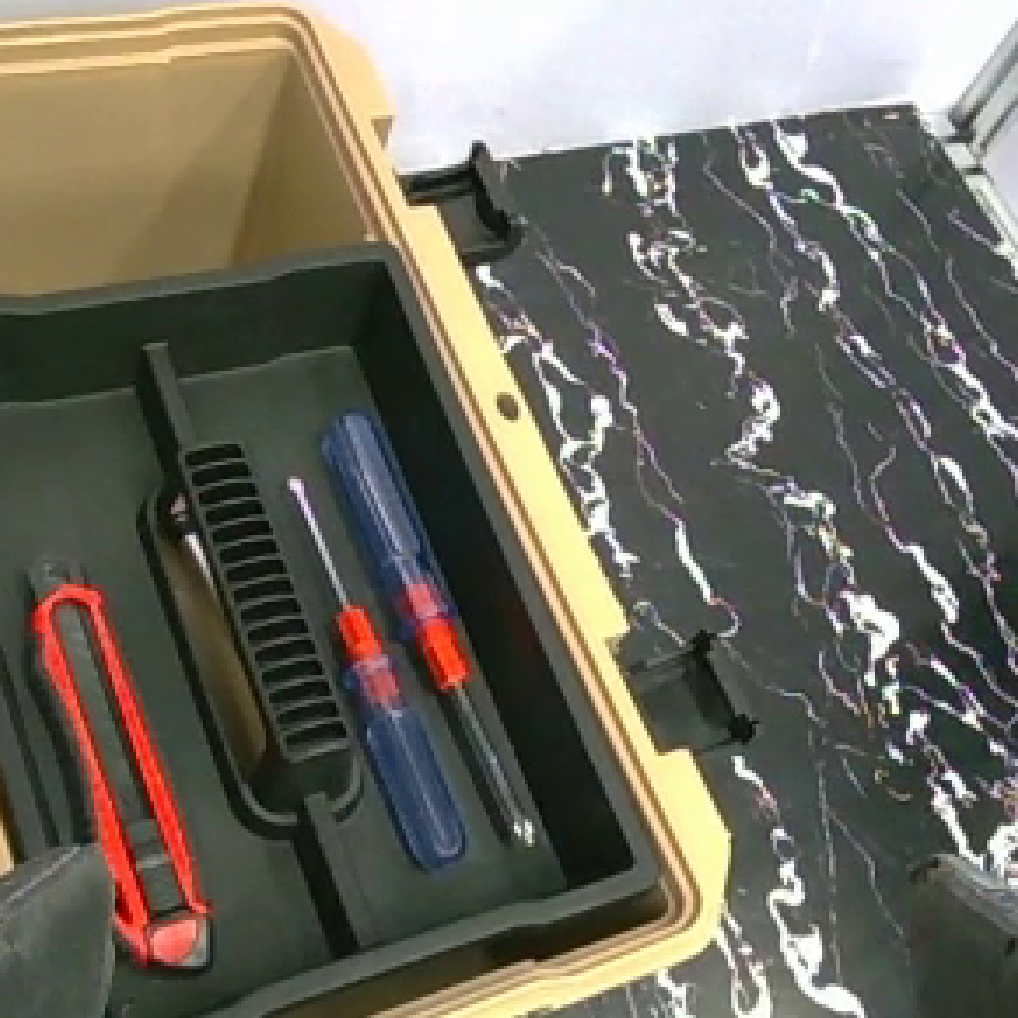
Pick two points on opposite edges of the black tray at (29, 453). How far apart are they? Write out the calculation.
Physical size ≈ 28.1 cm
Edge pixels: (144, 284), (387, 1003)
Apparent size = √((387 − 144)² + (1003 − 284)²) = 759 px
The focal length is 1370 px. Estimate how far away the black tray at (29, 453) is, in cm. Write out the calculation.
Distance from the camera = focal length × physical size / apparent size = 1370 × 28.1 / 759 = 50.7 cm
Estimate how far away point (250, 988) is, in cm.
46.9
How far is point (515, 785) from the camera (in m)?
0.525
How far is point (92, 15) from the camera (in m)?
0.614
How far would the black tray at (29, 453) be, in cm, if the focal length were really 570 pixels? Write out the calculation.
Distance from the camera = focal length × physical size / apparent size = 570 × 28.1 / 759 = 21.1 cm
